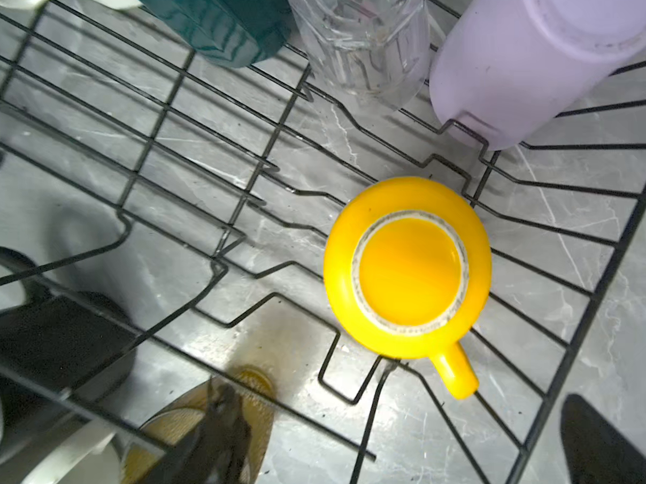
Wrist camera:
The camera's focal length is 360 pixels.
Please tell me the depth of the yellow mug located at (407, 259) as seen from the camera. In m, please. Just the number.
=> 0.152
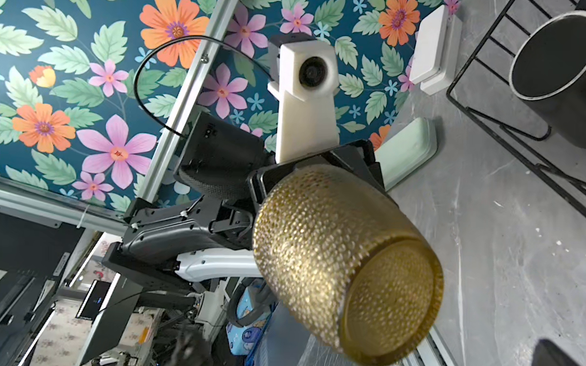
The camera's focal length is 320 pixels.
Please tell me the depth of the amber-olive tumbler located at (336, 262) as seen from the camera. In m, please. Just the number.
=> 0.118
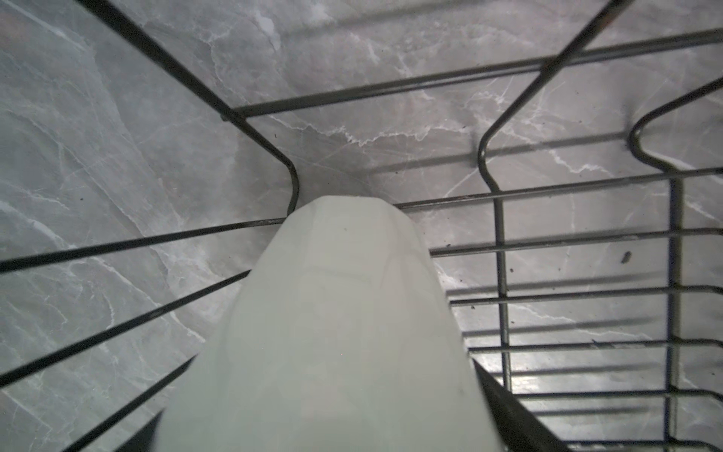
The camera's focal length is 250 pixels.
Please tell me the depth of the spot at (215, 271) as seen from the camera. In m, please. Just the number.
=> 0.169
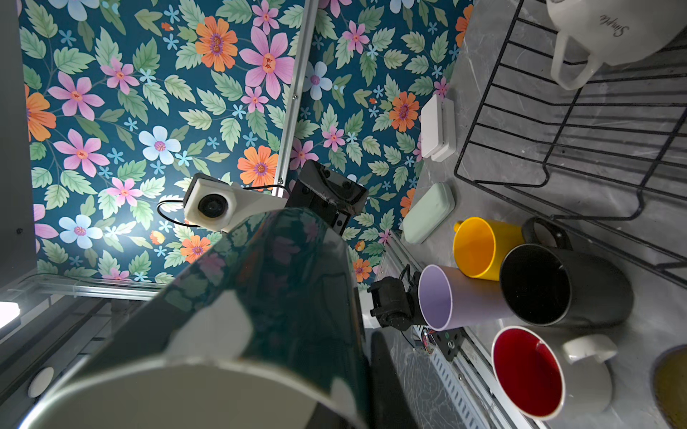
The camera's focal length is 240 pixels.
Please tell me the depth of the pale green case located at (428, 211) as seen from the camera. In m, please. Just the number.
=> 0.560
